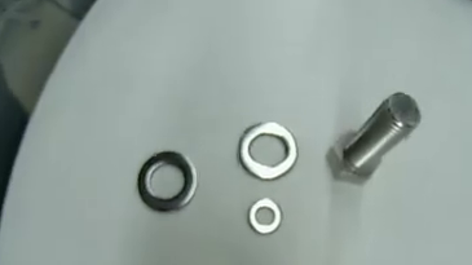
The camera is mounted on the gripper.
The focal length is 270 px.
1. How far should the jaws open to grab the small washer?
Best guess: 1.8 centimeters.
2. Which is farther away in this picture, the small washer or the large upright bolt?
The small washer is further away.
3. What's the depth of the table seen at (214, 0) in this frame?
Roughly 21.0 centimeters from the viewpoint.
